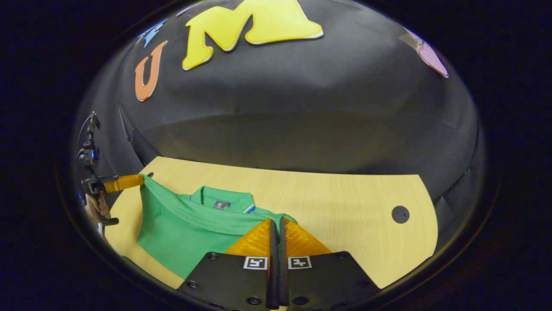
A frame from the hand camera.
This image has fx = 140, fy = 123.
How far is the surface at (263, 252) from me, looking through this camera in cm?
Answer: Approximately 7.5 cm
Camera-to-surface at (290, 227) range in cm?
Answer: Approximately 11.4 cm
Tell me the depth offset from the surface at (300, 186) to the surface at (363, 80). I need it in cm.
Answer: Approximately -15.0 cm
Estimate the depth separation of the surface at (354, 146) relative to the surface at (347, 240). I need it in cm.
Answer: Approximately 9.3 cm
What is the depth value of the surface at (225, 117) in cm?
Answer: Approximately 30.0 cm
